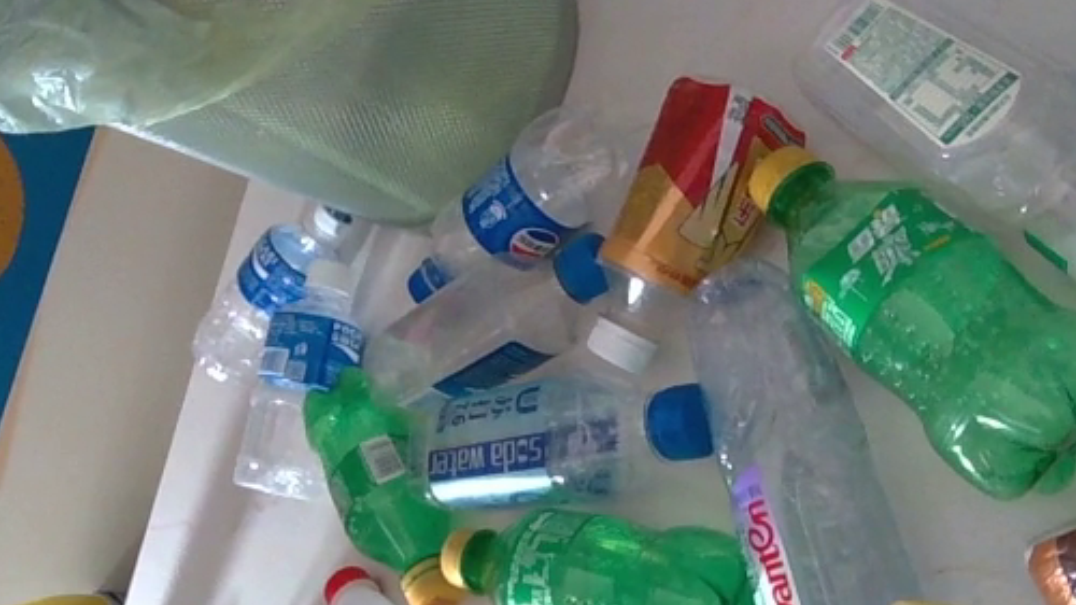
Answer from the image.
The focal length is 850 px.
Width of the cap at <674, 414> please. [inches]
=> Approx. 1.0 inches.
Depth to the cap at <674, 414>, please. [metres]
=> Approx. 0.352 metres.
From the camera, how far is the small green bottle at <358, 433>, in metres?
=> Approx. 0.483 metres.
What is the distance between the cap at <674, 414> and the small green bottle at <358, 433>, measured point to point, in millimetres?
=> Approx. 202 millimetres.
